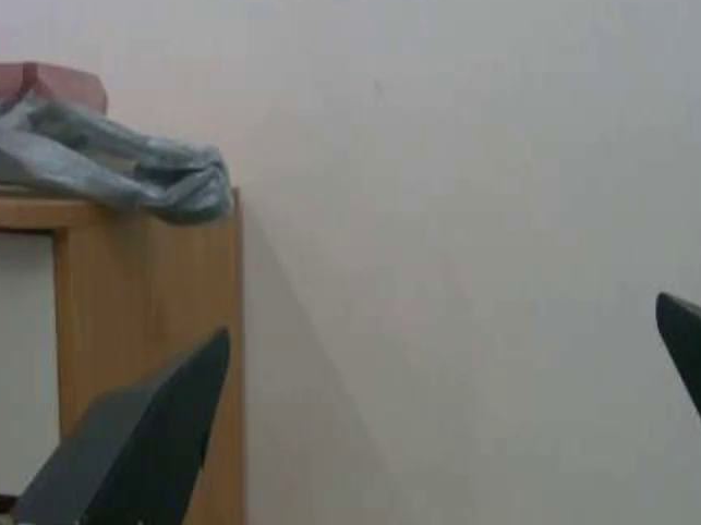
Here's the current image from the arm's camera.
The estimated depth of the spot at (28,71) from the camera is 43.4 cm.
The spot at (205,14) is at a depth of 68.5 cm.
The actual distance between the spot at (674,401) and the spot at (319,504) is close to 46.9 cm.
